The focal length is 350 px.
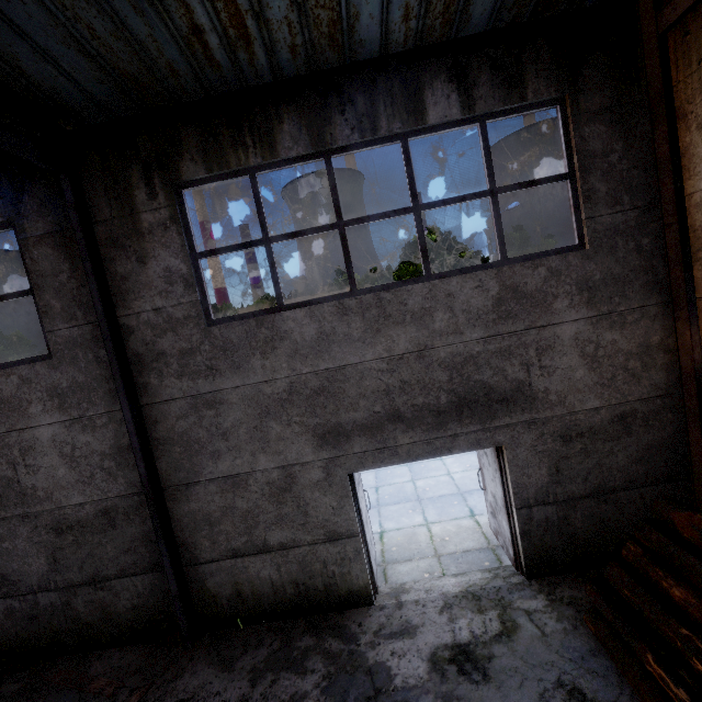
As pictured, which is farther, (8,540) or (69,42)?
(8,540)

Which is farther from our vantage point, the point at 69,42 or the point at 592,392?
the point at 592,392

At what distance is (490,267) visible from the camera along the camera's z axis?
506cm

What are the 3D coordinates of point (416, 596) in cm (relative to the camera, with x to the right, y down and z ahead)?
(104, 389, 557)

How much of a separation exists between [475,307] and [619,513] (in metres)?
3.83

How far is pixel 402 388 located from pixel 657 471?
4.00 metres

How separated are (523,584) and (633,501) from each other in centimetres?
207

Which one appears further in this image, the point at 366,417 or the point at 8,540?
the point at 8,540

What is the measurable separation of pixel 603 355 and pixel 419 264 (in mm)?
22865

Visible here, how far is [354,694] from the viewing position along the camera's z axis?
430cm

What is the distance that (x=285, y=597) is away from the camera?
220 inches

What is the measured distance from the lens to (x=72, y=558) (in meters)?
5.62

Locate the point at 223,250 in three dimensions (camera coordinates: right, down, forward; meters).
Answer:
(-1.87, -1.47, 5.14)

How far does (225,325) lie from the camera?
5184 mm

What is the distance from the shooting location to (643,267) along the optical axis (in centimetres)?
494

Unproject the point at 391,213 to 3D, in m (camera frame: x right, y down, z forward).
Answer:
(0.57, -1.97, 5.02)

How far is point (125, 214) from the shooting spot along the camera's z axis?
16.6 ft

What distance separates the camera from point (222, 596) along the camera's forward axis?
18.4ft

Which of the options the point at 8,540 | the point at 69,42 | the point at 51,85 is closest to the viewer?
the point at 69,42

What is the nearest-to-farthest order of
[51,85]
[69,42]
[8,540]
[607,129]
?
[69,42] → [51,85] → [607,129] → [8,540]

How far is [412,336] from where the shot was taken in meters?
5.12

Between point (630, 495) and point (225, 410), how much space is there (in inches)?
245

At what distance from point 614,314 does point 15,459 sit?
9.28 m
